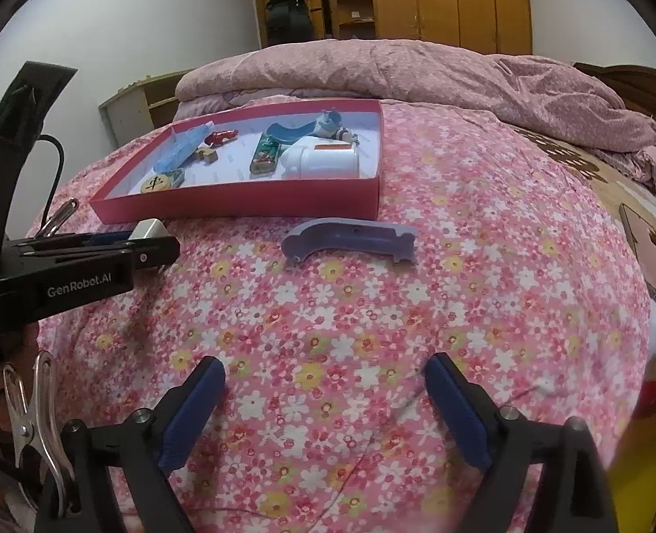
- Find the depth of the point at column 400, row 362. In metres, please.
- I'd estimate 0.115 metres.
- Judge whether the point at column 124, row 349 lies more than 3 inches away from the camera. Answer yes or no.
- Yes
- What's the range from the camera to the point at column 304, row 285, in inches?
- Around 5.8 inches.
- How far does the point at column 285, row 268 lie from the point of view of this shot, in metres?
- Roughly 0.154 metres.
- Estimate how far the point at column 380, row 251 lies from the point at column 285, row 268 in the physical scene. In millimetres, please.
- Just about 55 millimetres.
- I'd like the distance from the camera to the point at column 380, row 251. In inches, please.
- Around 6.1 inches.
